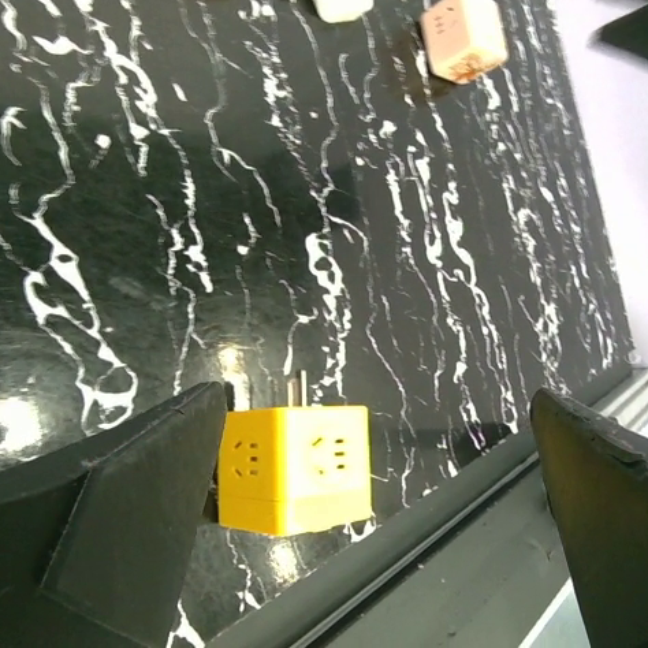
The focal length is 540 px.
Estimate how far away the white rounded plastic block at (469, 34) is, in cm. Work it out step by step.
Physical size ≈ 7.2 cm
Edges: (425, 44), (502, 28)
Size in the image = √((502 − 425)² + (44 − 28)²) = 79 px
Depth = focal length × physical size / size in the image = 540 × 7.2 / 79 = 49.2 cm
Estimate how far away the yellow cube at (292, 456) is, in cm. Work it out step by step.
Physical size ≈ 5.7 cm
Edges: (291, 408), (296, 533)
Size in the image = √((296 − 291)² + (533 − 408)²) = 125 px
Depth = focal length × physical size / size in the image = 540 × 5.7 / 125 = 24.6 cm
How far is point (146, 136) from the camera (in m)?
0.283
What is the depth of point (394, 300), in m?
0.410
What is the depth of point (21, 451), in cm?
22.1
